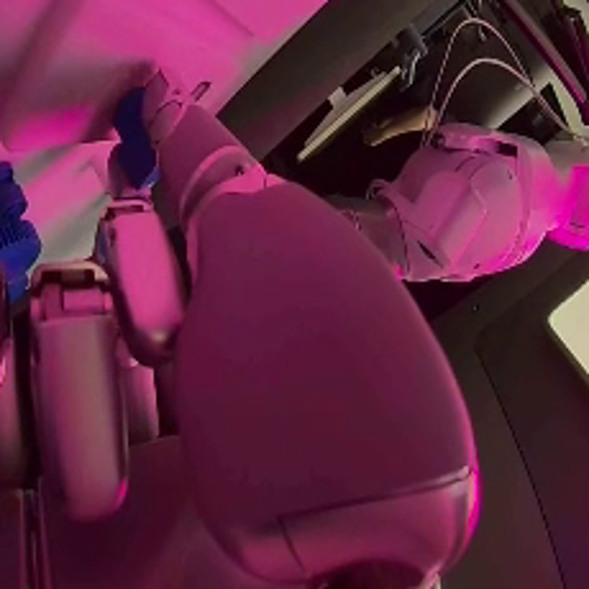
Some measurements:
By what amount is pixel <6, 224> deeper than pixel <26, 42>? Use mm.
31 millimeters
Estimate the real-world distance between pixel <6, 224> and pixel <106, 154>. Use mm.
64 millimeters
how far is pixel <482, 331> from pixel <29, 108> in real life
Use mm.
3022 millimeters
